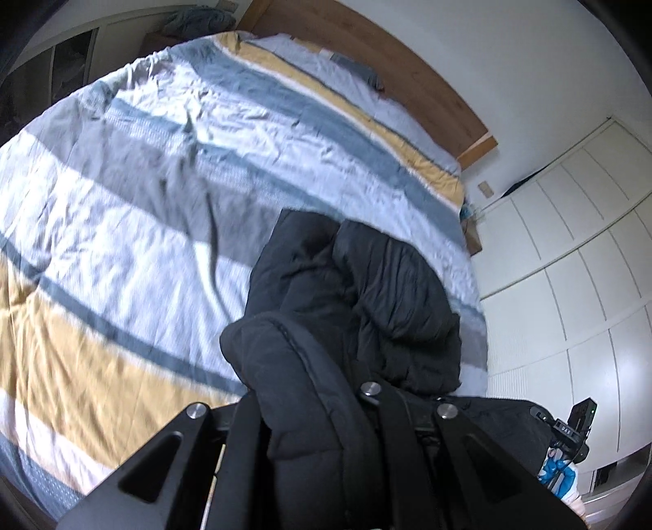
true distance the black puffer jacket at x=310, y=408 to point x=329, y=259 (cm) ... 37
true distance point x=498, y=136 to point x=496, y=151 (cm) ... 13
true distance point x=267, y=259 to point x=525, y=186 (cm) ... 220
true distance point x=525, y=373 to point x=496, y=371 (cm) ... 21
